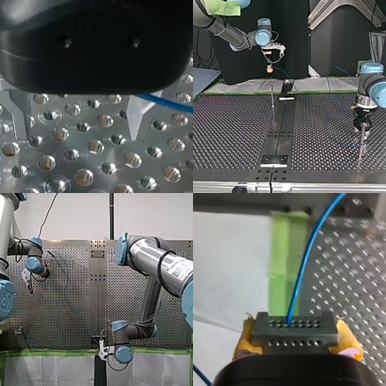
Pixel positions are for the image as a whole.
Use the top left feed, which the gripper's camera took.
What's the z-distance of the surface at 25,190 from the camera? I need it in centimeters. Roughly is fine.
14 cm

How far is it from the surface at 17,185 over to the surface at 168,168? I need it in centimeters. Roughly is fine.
8 cm

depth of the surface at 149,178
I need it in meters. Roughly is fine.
0.16 m

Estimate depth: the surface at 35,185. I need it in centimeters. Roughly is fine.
14 cm

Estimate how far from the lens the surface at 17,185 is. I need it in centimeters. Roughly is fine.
14 cm

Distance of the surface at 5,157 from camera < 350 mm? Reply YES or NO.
YES

